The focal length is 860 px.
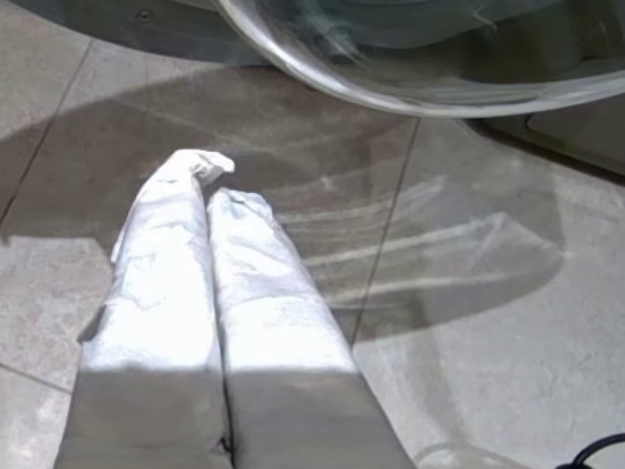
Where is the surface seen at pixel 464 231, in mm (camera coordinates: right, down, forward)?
(135, -2, 852)

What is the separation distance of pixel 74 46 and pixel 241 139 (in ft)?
0.646

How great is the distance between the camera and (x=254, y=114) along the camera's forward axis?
85.7cm

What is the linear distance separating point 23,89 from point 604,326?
0.586 meters

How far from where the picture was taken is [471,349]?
0.803 meters

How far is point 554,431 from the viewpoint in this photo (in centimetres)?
78.7

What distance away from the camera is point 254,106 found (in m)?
0.860

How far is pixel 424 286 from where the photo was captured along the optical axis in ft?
2.686

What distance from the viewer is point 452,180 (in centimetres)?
87.3

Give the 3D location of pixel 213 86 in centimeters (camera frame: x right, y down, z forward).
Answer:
(-10.2, -14.8, 86.3)

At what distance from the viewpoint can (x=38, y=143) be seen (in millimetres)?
792

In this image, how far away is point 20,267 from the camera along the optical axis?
73.7 centimetres

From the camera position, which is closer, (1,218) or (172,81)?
(1,218)

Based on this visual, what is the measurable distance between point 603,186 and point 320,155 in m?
0.274

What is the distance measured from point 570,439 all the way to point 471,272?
0.164 m

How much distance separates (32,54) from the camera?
2.725 feet

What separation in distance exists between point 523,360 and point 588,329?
0.070 m

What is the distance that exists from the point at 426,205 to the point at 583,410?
0.225m

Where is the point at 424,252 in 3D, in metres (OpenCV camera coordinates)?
(0.097, 0.018, 0.833)
